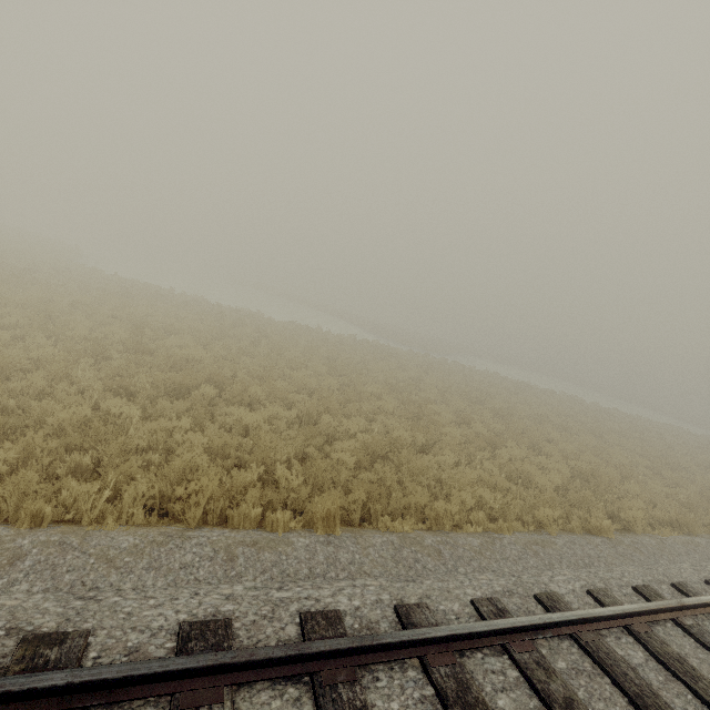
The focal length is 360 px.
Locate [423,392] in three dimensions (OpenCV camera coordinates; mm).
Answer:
(3270, 1781, 17016)

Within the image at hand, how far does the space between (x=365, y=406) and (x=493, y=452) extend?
15.0 ft

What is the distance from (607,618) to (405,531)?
275 cm

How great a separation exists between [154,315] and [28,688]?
16.1 metres

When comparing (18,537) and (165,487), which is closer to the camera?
(18,537)

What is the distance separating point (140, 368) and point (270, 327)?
41.6 ft

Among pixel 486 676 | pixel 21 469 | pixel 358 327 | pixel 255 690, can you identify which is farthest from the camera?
pixel 358 327

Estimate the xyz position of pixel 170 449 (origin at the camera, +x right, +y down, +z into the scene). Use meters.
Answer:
(-3.56, 1.83, 6.84)

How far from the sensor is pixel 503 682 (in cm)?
343

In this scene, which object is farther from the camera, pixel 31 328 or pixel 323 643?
pixel 31 328

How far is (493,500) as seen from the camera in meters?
7.69

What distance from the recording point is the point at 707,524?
10.8 meters

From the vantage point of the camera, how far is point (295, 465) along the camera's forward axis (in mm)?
7324

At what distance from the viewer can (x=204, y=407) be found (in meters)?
8.59

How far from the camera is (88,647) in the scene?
9.04 feet

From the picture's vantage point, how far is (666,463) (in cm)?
1630

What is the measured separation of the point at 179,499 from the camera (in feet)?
18.6

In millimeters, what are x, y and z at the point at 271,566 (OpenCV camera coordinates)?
(-990, 2498, 4195)

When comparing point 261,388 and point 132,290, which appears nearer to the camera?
point 261,388

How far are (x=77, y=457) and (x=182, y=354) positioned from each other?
21.1 ft

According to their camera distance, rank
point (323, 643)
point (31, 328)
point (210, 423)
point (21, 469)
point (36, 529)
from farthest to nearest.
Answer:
point (31, 328) → point (210, 423) → point (21, 469) → point (36, 529) → point (323, 643)

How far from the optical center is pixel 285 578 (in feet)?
13.4
